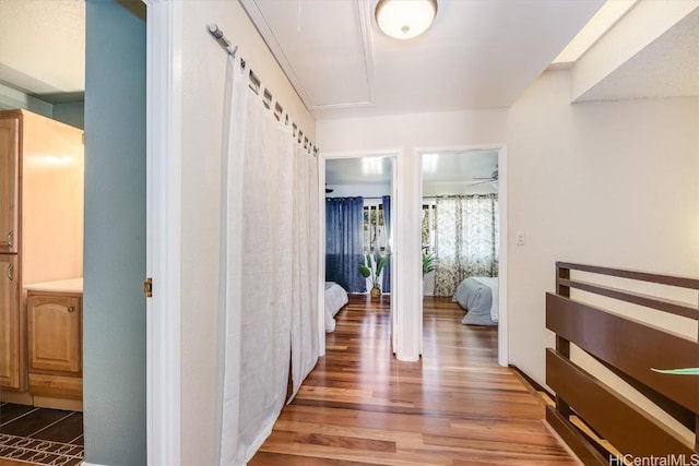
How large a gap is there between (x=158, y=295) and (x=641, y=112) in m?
3.63

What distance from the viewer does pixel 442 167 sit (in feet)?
14.5

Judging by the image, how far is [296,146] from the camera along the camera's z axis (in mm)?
2098

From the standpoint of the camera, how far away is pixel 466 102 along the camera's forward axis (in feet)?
7.97

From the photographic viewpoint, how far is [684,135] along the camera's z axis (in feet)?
7.34

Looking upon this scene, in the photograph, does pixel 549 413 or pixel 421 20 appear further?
pixel 549 413

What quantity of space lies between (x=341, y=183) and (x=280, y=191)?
159 inches

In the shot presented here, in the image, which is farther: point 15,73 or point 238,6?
point 15,73

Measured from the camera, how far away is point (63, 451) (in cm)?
148

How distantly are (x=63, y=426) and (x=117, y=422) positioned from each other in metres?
0.87

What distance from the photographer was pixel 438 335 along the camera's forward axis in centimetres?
329

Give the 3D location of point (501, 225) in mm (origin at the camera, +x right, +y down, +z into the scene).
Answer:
(1422, -71, 2525)

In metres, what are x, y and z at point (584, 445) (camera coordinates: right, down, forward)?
(1.23, 1.12, 1.42)

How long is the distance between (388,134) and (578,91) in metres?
1.63

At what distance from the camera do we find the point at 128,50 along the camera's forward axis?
4.15 feet

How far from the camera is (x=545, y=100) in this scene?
8.03 ft

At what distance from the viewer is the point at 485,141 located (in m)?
2.56

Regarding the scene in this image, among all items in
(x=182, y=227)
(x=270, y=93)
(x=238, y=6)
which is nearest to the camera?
(x=182, y=227)

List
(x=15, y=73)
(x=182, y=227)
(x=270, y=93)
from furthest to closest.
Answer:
1. (x=15, y=73)
2. (x=270, y=93)
3. (x=182, y=227)

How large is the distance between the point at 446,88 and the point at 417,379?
2.41 m

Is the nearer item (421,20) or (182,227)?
(182,227)

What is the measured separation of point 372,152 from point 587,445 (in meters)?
2.53

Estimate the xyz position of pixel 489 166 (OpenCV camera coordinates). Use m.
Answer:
(2.25, -1.07, 4.34)
